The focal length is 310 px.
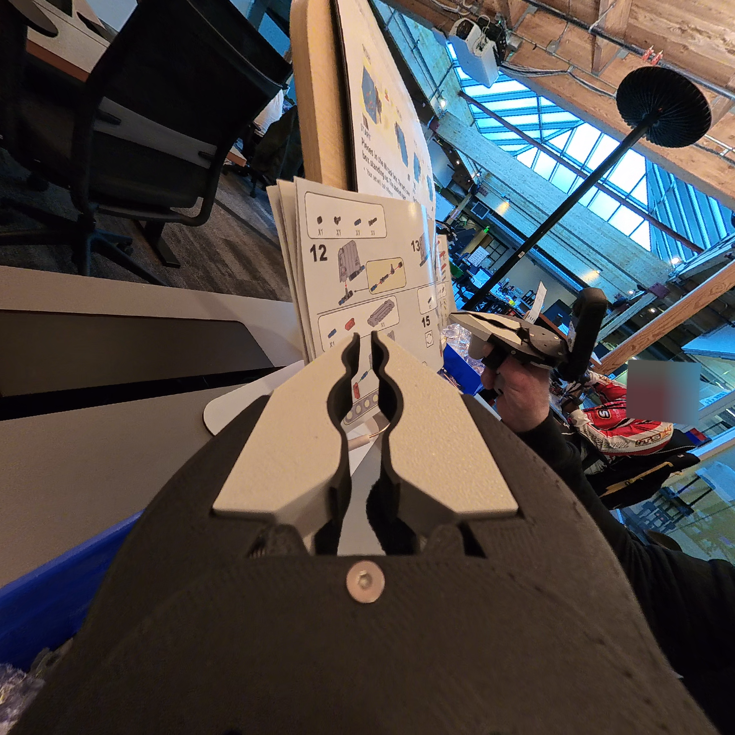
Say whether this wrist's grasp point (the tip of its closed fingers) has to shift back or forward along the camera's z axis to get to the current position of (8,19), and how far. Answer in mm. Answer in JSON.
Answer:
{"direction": "forward", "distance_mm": 520}

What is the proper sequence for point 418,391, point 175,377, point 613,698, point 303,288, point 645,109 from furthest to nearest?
point 645,109 > point 175,377 > point 303,288 > point 418,391 > point 613,698

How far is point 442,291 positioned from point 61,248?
166.8 cm

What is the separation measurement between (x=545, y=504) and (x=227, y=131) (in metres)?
1.401

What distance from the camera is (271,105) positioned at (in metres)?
3.124

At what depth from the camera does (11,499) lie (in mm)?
191

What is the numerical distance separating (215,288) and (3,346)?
5.603ft

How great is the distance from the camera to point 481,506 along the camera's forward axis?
6.4cm

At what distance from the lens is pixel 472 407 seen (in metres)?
0.090

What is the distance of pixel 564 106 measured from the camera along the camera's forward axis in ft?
12.280

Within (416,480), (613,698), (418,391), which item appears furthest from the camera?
(418,391)

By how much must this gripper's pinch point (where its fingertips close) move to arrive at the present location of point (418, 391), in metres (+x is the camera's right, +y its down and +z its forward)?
(0.016, 0.023, -0.055)

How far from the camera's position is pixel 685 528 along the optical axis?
10.977ft

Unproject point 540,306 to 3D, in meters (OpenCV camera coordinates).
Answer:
(1.207, -0.426, 2.153)

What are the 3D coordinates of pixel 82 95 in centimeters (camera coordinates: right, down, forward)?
(-67.0, -64.0, 72.5)

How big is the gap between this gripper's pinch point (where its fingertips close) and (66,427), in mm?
252

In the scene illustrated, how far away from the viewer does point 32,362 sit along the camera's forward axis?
0.251 m

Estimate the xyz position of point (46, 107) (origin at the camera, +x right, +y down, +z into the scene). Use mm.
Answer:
(-926, -749, 890)

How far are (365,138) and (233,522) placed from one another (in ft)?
0.657

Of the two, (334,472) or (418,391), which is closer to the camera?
(334,472)

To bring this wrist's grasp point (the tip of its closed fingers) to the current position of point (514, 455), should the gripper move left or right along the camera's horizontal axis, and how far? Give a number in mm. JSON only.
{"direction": "right", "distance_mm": 36}

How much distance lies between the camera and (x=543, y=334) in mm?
440

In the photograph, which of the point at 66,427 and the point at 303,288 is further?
the point at 66,427

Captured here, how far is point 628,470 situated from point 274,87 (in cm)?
255.2

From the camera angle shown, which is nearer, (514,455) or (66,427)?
(514,455)

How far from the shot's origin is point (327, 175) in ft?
0.489

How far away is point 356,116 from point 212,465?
0.603 ft
